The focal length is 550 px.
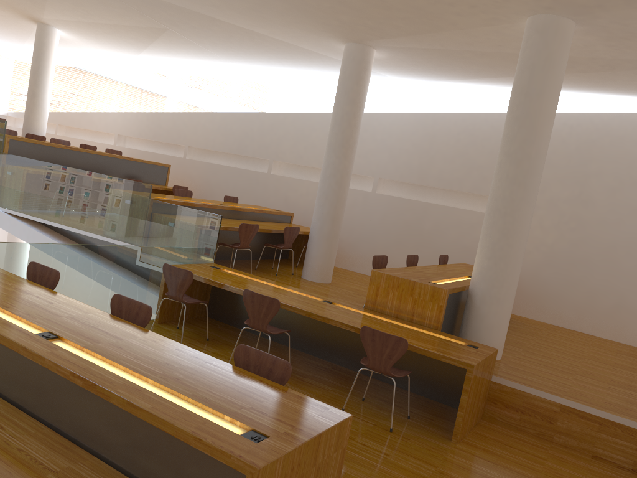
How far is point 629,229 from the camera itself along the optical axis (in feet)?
24.2

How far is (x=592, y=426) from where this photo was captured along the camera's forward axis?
14.0 ft

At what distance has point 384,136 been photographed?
918 centimetres

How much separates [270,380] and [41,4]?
371 inches

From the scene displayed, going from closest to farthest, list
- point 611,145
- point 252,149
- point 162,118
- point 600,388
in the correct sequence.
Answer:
1. point 600,388
2. point 611,145
3. point 252,149
4. point 162,118

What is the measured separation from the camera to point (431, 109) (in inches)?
351

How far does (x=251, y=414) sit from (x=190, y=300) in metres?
2.96

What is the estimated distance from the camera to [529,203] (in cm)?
505

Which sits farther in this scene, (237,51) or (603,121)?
(237,51)

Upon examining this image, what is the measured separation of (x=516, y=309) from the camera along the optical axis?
26.5ft

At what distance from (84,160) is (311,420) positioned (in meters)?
7.82

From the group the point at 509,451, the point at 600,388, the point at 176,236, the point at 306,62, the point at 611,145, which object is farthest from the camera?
the point at 306,62

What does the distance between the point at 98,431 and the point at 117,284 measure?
9.76ft

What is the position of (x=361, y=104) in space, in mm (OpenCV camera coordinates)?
(577, -1816, 7472)

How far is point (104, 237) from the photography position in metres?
6.96

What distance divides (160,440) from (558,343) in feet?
18.1

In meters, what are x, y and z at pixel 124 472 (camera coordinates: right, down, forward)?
(-0.84, 1.00, 2.37)

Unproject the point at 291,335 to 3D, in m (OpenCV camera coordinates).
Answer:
(-0.28, 0.99, 5.63)

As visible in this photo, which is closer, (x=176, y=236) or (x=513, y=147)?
(x=513, y=147)

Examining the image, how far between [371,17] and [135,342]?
4627 millimetres

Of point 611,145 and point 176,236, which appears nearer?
point 176,236

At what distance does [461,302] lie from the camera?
541 centimetres

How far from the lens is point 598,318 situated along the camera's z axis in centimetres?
753
